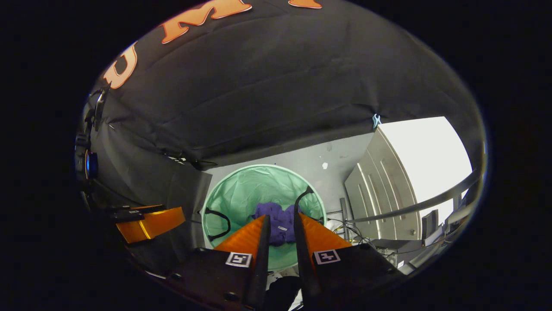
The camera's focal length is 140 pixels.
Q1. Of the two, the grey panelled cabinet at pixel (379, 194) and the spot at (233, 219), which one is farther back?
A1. spot at (233, 219)

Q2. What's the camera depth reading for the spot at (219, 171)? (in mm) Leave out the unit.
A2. 1138

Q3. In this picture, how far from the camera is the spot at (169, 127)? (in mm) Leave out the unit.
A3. 621

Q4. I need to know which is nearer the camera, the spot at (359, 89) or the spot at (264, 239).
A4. spot at (264, 239)

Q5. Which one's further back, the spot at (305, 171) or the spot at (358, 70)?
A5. spot at (305, 171)

